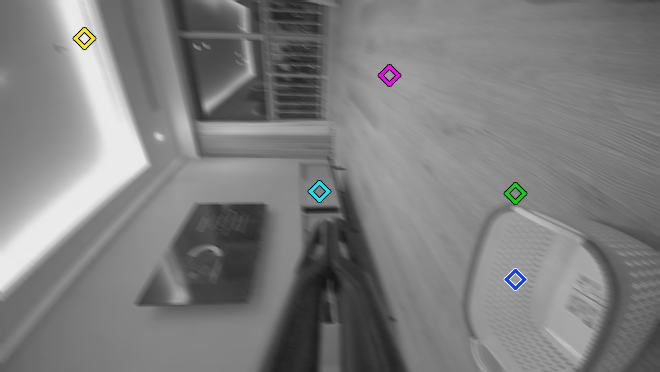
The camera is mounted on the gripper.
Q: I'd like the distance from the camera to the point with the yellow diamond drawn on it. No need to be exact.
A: Maybe 9 feet.
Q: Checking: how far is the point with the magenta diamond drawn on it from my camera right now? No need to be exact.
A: Around 5 feet.
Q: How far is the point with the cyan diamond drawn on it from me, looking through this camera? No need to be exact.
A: 8 feet from the camera.
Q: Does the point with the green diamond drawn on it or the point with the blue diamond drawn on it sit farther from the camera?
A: The point with the green diamond drawn on it, I'd say.
